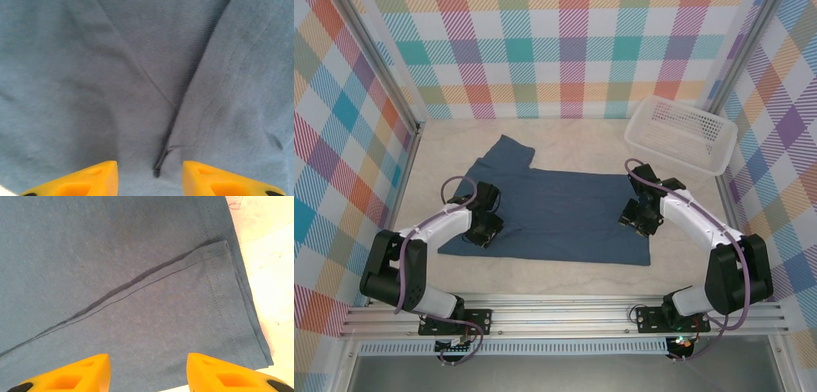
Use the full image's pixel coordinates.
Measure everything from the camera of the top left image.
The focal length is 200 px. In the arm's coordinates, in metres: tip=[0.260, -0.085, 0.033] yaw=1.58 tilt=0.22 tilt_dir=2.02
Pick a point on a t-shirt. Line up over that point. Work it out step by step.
T-shirt: pixel (141, 48)
Spot straight below the gripper: (143, 149)
Gap right in the image ≈ 0.000 m
Gap up in the image ≈ 0.054 m
Image right, in the arm's axes = (cos(yaw), sin(yaw)) = (cos(1.58), sin(1.58)) = (-0.009, 1.000)
Image up, in the arm's axes = (-sin(yaw), cos(yaw)) = (-1.000, -0.009)
Move = gap right × image right + gap up × image up = 0.000 × (-0.009, 1.000) + 0.054 × (-1.000, -0.009) = (-0.054, 0.000) m
Goal = tip + move = (0.260, -0.085) + (-0.054, 0.000) = (0.206, -0.085) m
Distance to move = √((-0.054)² + 0.000²) = 0.054 m
Already lined up (within 0.02 m)? 0.054 ≥ 0.02, so no
